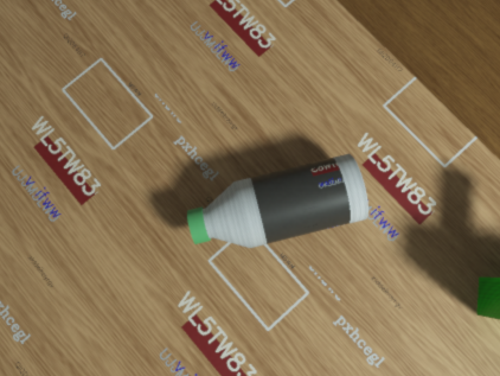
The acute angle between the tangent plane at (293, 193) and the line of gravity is 85 degrees.
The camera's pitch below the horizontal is 80 degrees.
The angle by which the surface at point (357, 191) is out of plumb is 74 degrees.
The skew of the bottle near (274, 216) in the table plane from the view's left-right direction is 14 degrees.
